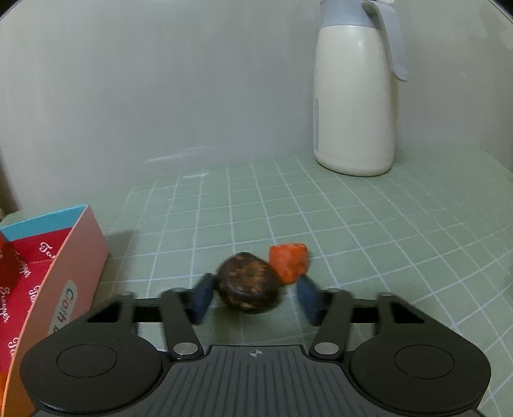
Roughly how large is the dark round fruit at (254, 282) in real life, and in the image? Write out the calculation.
Actual size: about 4.0 cm
Edges: (217, 282), (278, 282)
Apparent size = 278 - 217 = 61 px
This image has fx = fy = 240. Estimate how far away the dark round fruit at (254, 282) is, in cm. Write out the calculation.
Depth = focal length * actual size / apparent size = 240 * 4.0 / 61 = 15.7 cm
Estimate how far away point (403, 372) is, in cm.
4.4
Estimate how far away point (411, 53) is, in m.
0.309
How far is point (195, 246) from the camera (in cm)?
21.8
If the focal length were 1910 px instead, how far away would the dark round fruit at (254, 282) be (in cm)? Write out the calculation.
Depth = focal length * actual size / apparent size = 1910 * 4.0 / 61 = 125.2 cm
